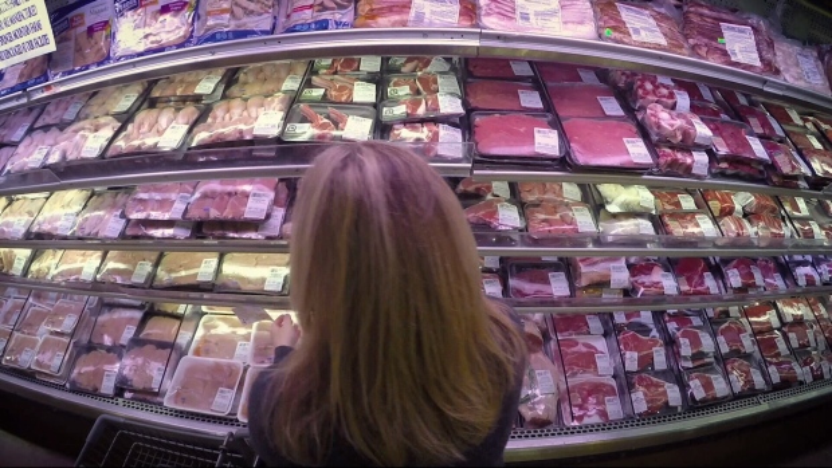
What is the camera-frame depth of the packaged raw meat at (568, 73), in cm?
237.9
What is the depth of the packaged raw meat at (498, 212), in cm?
204.3
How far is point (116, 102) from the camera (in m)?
2.436
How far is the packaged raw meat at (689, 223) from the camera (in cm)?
230.3
